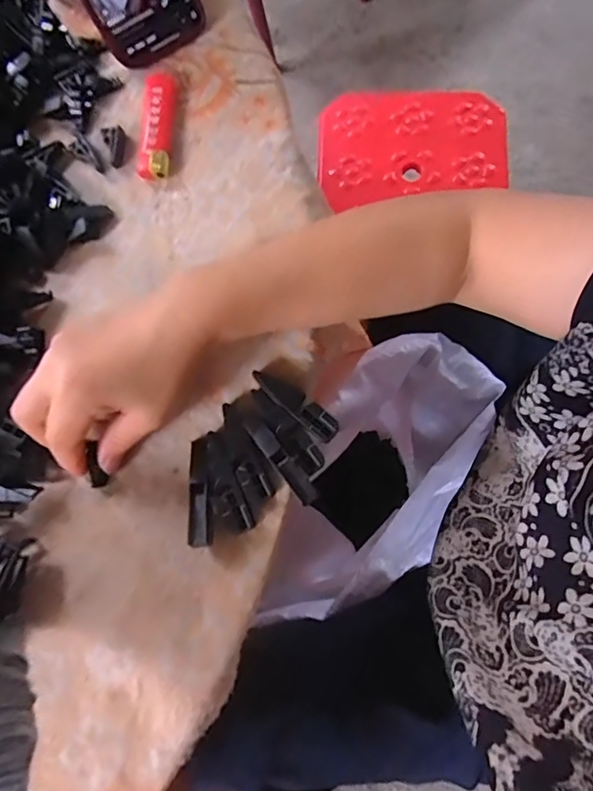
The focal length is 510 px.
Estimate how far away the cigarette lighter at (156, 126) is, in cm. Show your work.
Edge pixels: (163, 71), (153, 181)
Actual size: about 7.9 cm
Size in the image = sqrt((163 - 153)^2 + (181 - 71)^2) = 110 px
Distance = focal length * actual size / size in the image = 510 * 7.9 / 110 = 36.6 cm
